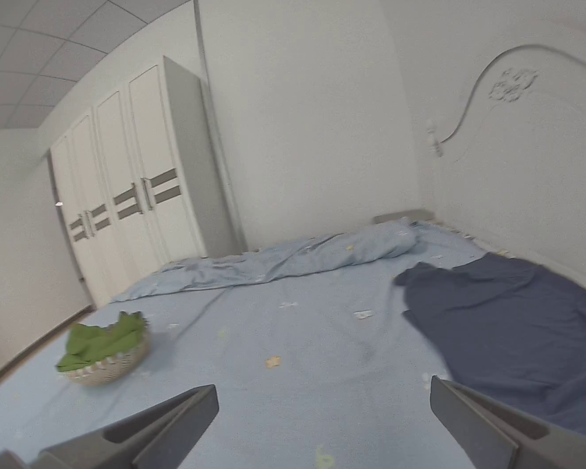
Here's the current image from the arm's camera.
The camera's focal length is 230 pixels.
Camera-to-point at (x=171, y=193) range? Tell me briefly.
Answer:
Maybe 153.2 centimetres.
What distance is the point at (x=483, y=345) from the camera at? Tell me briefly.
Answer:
That's 27.7 centimetres.
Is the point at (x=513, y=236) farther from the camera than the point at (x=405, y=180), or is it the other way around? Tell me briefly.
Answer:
It would be the point at (x=405, y=180).
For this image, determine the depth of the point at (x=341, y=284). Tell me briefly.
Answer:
Maybe 69.7 centimetres.
